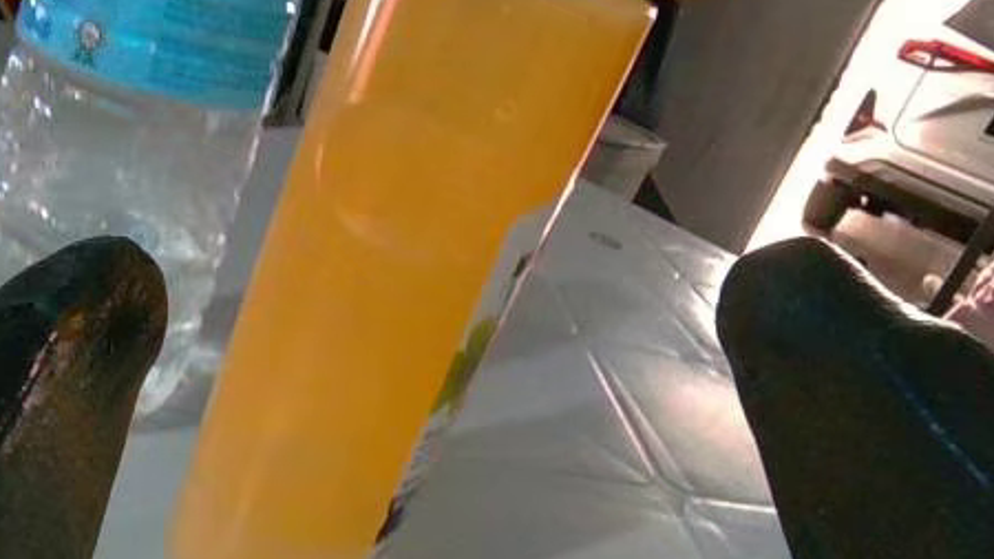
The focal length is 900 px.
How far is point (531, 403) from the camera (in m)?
0.336
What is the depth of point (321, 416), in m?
0.177
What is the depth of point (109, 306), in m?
0.085
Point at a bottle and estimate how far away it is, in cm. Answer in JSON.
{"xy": [491, 34], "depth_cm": 14.5}
